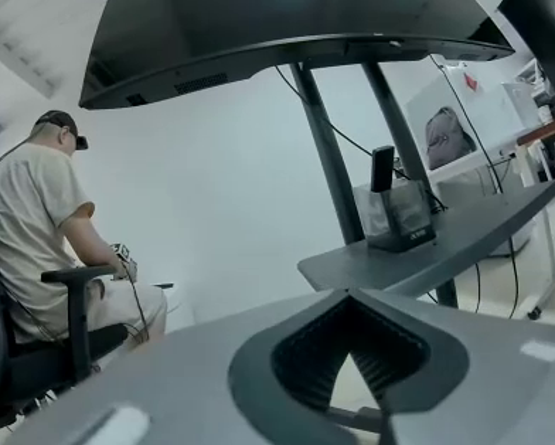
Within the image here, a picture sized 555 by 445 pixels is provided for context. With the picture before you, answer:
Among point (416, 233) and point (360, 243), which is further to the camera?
point (360, 243)

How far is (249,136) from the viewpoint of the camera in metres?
1.386

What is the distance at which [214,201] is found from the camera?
1.359 meters

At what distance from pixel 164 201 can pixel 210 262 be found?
50.6cm

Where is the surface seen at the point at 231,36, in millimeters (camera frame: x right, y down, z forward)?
(-92, -351, 314)

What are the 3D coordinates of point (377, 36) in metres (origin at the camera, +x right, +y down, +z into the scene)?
(0.206, -0.379, 0.316)

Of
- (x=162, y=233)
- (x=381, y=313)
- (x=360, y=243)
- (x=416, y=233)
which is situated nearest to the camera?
(x=381, y=313)

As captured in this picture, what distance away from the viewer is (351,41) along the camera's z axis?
0.325 metres

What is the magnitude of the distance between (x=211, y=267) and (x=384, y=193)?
49.52 inches

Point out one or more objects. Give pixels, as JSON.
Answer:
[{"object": "shelf", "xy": [456, 243]}]

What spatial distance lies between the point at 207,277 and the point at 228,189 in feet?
1.910

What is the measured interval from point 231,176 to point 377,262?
1.246 metres

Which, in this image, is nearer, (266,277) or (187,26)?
(187,26)

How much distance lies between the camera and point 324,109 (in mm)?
441

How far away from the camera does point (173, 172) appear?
1.355 m

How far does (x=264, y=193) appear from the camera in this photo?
136.8cm

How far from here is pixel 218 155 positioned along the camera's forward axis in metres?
1.372

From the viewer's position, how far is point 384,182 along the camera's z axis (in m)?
0.275
